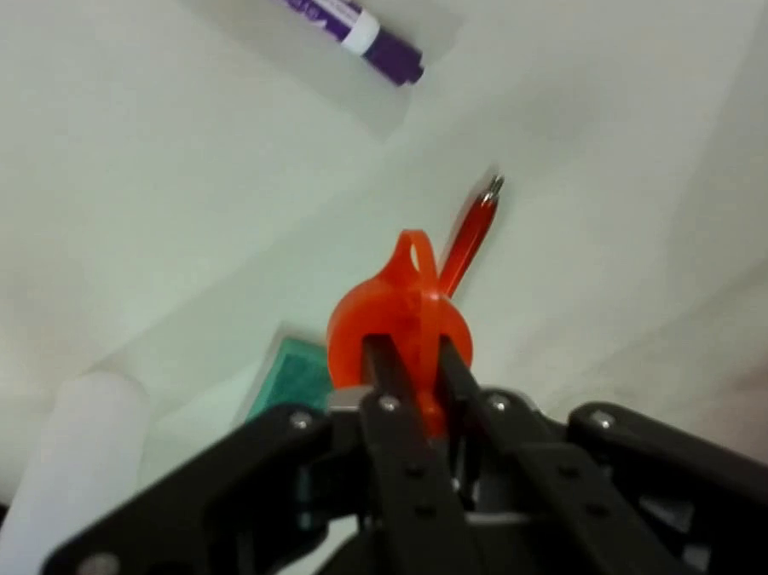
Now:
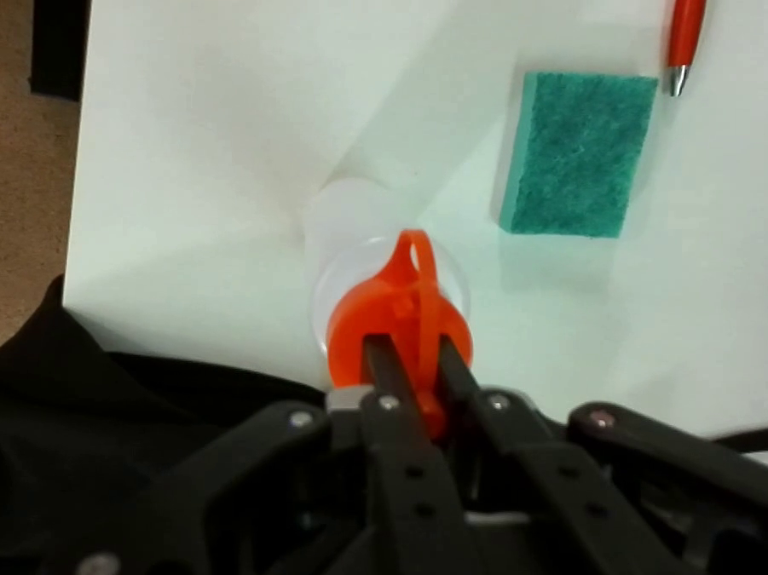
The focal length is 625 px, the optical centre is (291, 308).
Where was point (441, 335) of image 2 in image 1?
on the gripper
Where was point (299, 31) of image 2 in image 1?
[89, 247]
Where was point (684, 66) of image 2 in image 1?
hidden
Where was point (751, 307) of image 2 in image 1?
hidden
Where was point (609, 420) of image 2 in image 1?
on the gripper
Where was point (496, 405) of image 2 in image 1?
on the gripper
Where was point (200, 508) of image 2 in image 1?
on the gripper
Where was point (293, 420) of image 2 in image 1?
on the gripper
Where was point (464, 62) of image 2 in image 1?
[235, 315]
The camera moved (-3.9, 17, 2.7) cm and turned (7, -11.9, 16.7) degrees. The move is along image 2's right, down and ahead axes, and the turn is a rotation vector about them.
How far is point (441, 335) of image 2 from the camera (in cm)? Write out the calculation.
Same point in image 1: it moves with the camera, so can't triangulate
Depth ~ 16.3 cm
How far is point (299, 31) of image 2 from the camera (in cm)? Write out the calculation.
Same point in image 1: (89, 247)
Lens distortion: small
Corrected for the turn = (89, 247) rotated by (-7, 11.9, -16.7) degrees = (226, 363)
Shift in y = 363 - 31 = 332 px
Pixels from centre = 363 - 308 = 55 px
Depth = (focal length * move down - pixels from centre * move ahead) / shift = (625 * 17 - 55 * 2.7) / 332 = (10625 - 148.5) / 332 = 10476.5 / 332 = 31.6 cm
